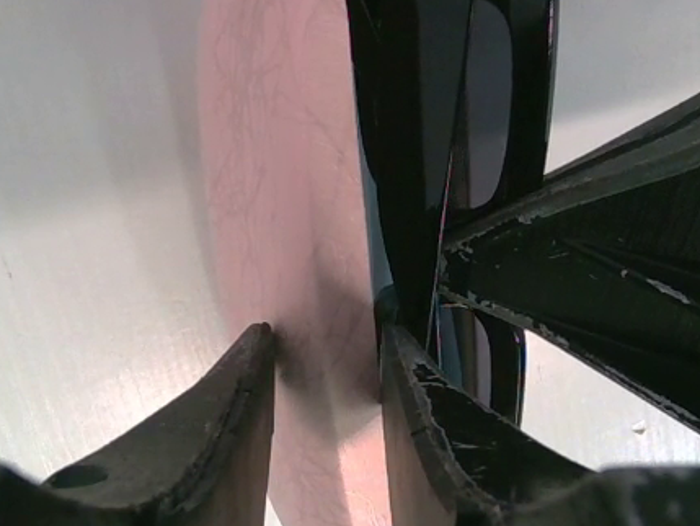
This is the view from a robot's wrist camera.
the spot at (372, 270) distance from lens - 140 mm
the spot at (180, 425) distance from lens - 90 mm
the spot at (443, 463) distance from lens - 77 mm
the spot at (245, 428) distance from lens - 93 mm
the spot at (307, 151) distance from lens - 130 mm
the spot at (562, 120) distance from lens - 225 mm
